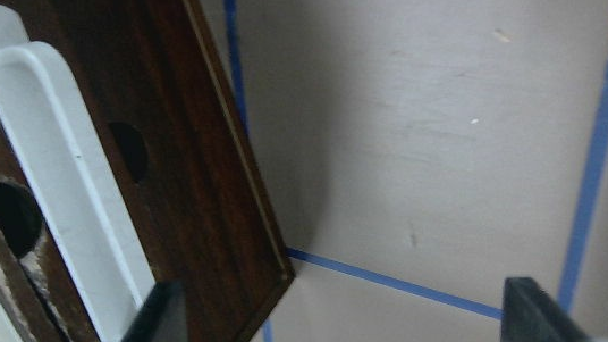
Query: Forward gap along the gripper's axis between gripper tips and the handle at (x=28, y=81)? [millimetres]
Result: 98
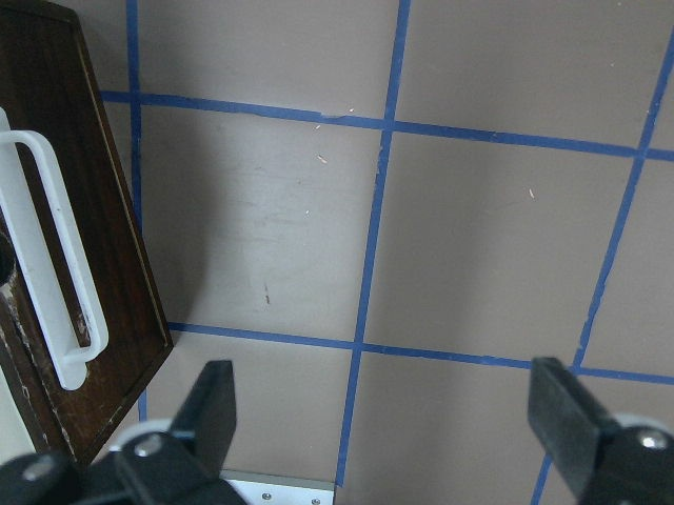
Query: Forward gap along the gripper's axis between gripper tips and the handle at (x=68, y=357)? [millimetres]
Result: 174
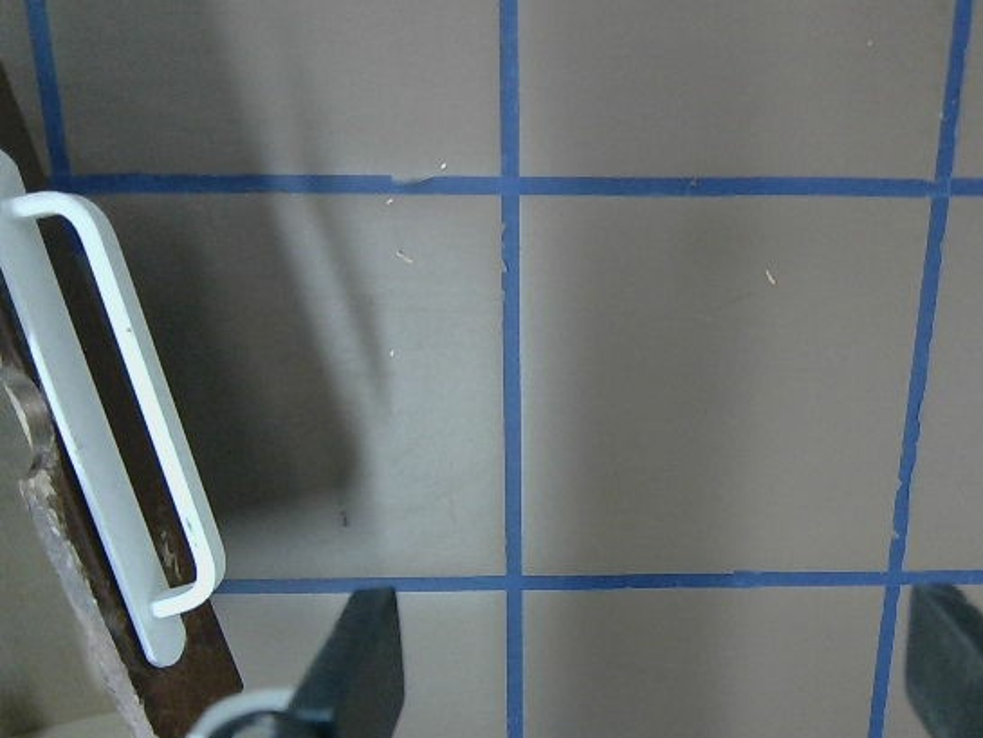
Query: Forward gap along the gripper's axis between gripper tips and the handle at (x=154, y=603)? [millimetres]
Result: 154
